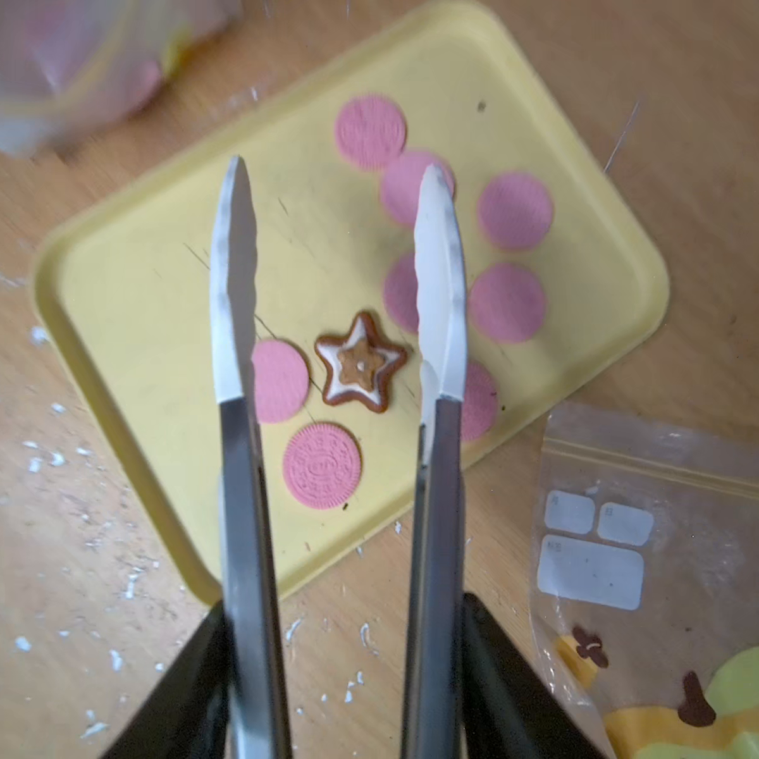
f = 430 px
To line up with the gripper, the yellow tray at (119, 288) should be shifted sideways, as seen in the image, to the right.
To get to the spot where the star at (359, 357) is, the yellow tray at (119, 288) should go, by the camera's axes, 13.5 cm right, 3.7 cm down and 1.9 cm back.
Since the pink cookie at (322, 462) won't move, the yellow tray at (119, 288) must go to the right in the image to meet it.
Vertical direction in the photo, the pink cookie at (322, 462) to the yellow tray at (119, 288): up.
